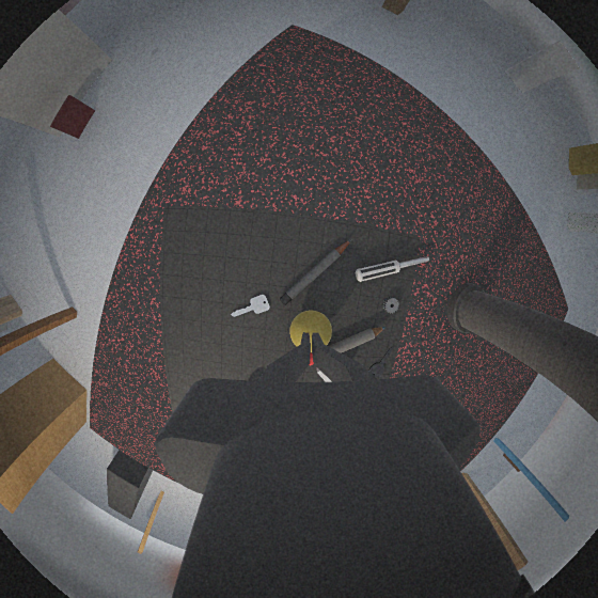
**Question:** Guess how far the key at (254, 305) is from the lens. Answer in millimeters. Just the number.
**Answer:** 327

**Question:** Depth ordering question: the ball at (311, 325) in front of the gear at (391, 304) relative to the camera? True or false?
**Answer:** true

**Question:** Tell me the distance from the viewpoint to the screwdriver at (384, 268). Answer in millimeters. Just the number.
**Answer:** 311

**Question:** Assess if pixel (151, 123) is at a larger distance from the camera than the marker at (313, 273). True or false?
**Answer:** true

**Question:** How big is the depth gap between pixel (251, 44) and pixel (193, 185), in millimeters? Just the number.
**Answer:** 426

